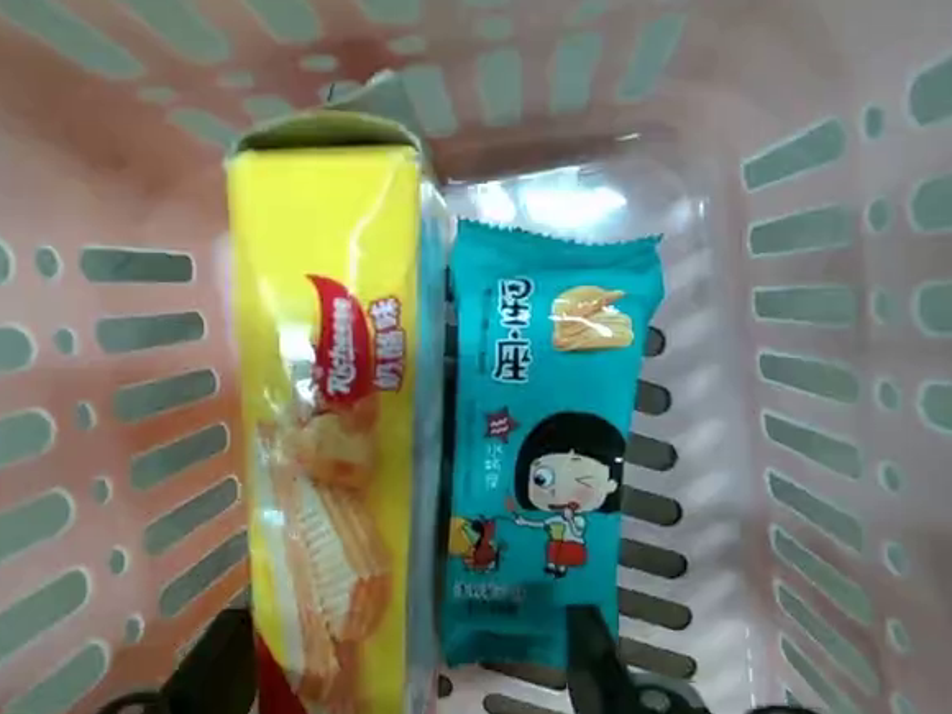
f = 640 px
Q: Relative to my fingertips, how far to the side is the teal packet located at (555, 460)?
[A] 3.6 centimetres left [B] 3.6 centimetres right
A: [B]
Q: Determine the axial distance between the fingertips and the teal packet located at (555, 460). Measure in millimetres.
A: 15 millimetres
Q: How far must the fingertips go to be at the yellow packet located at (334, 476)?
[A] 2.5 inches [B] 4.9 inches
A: [A]
